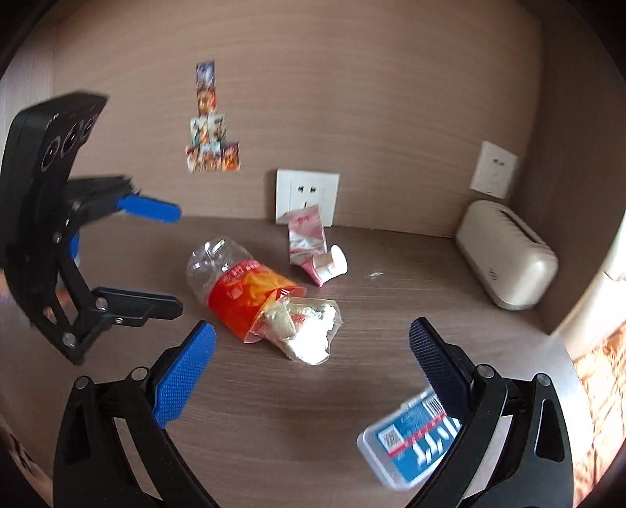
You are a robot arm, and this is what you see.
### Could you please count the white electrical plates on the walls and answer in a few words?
Two white plates.

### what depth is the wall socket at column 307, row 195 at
329 millimeters

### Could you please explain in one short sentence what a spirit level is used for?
A spirit level is used to check whether a surface is perfectly horizontal or vertical.

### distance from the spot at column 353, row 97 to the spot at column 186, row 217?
312 millimeters

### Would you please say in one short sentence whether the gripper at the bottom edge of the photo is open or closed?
The gripper is open, with its two fingers spread wide apart.

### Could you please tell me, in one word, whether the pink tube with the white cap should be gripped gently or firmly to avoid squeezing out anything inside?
Gently

